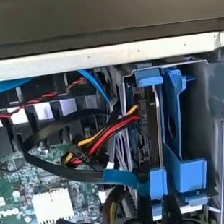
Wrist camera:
Is the blue carrier near 183,165 further back in the scene than the spot at 141,71? Yes or no?
Answer:
Yes.
Camera-to-spot at 94,73 range?
Answer:
0.229 m.
Find the distance between the spot at 99,47 and the camera.
Answer:
0.159 m.
what is distance of the spot at 146,97 to the camera
Answer:
0.192 m.
Figure out whether the spot at 203,128 or the spot at 102,18 is nearer the camera.
Answer:
The spot at 102,18.
